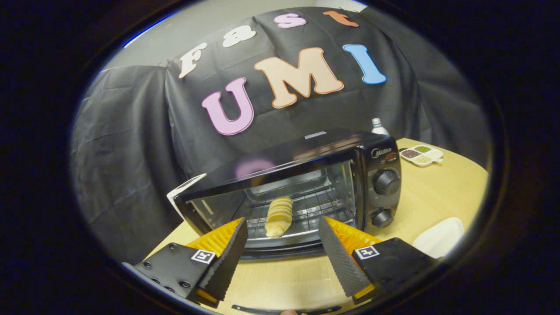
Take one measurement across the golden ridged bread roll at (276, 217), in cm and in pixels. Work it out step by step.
True span: about 4.2 cm
Edges: (266, 217), (292, 218)
Span in pixels = sqrt((292 - 266)^2 + (218 - 217)^2) = 26 px
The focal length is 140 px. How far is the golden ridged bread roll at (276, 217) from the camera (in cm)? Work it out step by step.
Distance = focal length * true span / span in pixels = 140 * 4.2 / 26 = 22.6 cm
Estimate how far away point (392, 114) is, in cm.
52.0
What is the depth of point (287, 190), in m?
0.39
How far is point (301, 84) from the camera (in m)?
0.53
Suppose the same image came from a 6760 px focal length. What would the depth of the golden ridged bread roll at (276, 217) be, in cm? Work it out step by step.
Distance = focal length * true span / span in pixels = 6760 * 4.2 / 26 = 1092.0 cm
